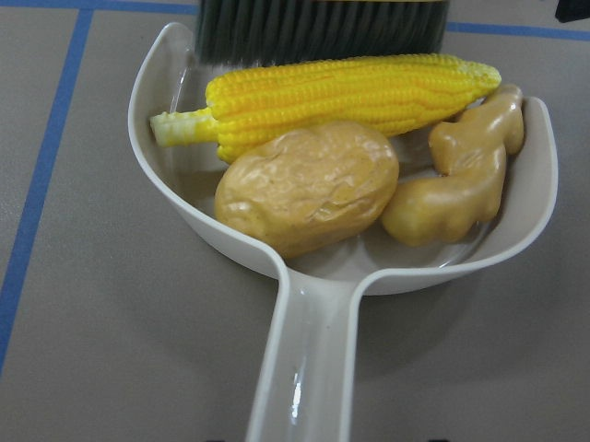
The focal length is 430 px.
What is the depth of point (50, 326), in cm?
21.1
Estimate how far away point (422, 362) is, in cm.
21.8
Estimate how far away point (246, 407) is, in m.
0.203
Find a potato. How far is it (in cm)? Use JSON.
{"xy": [314, 186], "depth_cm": 19.8}
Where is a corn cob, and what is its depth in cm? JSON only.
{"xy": [396, 94], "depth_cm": 22.9}
